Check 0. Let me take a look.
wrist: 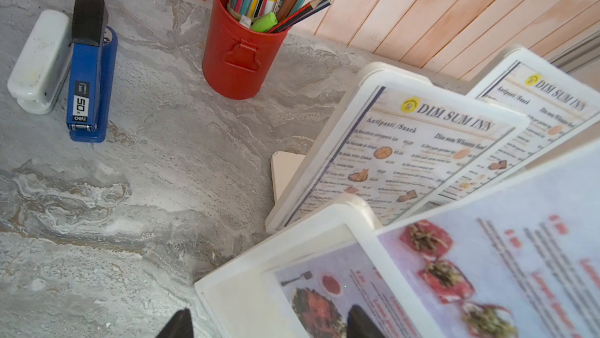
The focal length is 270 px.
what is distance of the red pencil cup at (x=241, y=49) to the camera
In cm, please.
Roughly 29.7 cm from the viewpoint.

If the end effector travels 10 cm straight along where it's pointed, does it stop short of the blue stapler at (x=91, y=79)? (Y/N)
Y.

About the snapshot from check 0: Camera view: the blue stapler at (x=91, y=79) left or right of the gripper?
Confirmed: left.

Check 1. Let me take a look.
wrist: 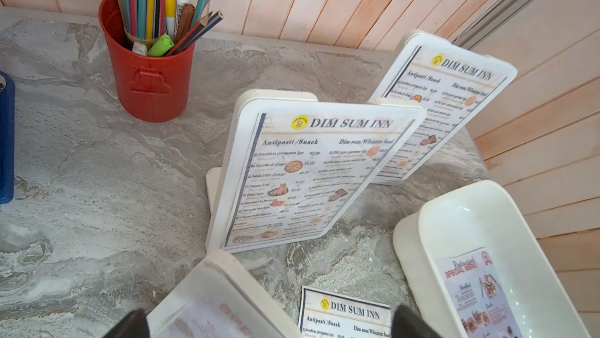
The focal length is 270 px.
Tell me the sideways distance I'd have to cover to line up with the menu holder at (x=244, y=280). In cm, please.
Around 1.1 cm to the left.

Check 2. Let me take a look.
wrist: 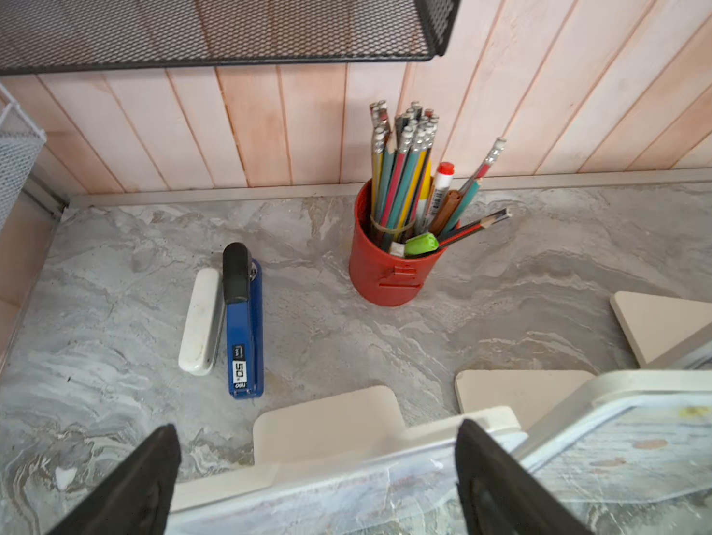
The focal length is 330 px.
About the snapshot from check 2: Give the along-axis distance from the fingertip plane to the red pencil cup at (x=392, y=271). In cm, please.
19.2 cm from the fingertips.

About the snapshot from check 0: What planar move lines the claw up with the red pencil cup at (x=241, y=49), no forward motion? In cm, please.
Translate 3.0 cm to the left and 6.1 cm up.

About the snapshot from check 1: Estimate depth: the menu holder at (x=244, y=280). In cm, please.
Looks like 12.5 cm.

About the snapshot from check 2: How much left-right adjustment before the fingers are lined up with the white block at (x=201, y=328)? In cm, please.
11.7 cm to the left or so.

